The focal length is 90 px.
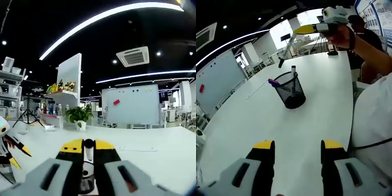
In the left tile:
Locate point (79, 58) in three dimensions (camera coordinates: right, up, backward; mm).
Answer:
(-331, 747, -1478)

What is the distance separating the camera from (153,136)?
2.004 feet

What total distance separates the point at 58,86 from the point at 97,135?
90.4 cm

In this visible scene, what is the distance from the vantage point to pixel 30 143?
1.366ft

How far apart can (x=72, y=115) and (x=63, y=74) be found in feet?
3.408

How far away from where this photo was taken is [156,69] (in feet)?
10.252

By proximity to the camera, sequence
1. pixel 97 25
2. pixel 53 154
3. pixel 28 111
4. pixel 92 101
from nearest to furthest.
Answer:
1. pixel 53 154
2. pixel 28 111
3. pixel 97 25
4. pixel 92 101

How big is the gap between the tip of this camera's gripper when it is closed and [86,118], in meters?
0.922

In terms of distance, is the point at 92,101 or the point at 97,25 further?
the point at 92,101

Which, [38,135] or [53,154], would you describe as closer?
[53,154]

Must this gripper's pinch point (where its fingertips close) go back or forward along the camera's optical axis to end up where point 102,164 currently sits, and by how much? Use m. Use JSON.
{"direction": "back", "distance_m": 0.074}

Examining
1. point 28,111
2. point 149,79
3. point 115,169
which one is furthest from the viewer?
point 149,79

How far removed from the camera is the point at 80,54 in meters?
1.482

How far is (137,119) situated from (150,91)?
470mm

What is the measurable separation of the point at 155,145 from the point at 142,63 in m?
2.785

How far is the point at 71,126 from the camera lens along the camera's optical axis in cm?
120.3

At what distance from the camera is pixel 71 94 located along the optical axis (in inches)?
50.50

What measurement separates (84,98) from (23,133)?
515.6 cm

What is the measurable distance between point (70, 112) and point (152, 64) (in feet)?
11.625

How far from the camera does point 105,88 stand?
5.702 meters

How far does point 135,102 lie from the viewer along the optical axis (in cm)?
126.1

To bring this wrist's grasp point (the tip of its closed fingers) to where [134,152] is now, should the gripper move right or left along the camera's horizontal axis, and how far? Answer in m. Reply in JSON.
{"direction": "right", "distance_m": 0.230}

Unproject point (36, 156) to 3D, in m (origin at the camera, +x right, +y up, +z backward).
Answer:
(-0.317, -0.316, -0.291)

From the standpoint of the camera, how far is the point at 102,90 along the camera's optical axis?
18.303ft

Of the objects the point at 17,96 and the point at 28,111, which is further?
the point at 17,96

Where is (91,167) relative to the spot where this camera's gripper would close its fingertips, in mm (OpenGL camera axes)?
(-12, -155, -69)

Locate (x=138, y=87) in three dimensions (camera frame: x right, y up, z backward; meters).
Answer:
(0.649, 0.164, -1.256)
